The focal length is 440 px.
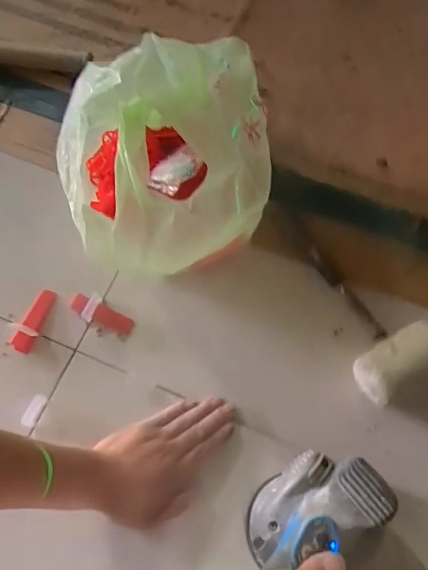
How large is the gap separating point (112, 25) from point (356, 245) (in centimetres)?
54.2

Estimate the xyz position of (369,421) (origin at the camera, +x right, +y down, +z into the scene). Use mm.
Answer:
(193, 170, 545)

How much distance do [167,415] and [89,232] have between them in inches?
9.07

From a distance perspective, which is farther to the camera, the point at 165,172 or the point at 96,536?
the point at 165,172

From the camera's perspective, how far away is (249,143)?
598mm

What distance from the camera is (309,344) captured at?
1.886 ft

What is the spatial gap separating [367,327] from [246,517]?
27.0 cm

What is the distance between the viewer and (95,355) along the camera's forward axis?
557 millimetres

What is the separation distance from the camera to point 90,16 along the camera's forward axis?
0.75 meters

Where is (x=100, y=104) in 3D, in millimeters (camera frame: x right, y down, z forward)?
(-106, -168, 410)

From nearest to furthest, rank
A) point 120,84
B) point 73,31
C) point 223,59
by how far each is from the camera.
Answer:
point 120,84, point 223,59, point 73,31

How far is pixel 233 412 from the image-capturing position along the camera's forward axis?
0.53 m

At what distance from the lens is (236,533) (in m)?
0.51

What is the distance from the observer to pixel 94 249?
1.688ft

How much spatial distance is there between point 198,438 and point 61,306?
24.2cm

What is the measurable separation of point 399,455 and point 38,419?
0.44m

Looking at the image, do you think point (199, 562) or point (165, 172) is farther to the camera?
point (165, 172)

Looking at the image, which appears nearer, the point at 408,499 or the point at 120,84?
the point at 120,84

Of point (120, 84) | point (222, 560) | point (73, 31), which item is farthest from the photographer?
point (73, 31)

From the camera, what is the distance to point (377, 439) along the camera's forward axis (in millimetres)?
543

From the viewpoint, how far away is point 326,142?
2.198 feet

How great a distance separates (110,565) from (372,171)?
2.220 feet

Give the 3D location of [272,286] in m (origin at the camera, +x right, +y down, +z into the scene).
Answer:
(0.079, 0.002, 0.595)
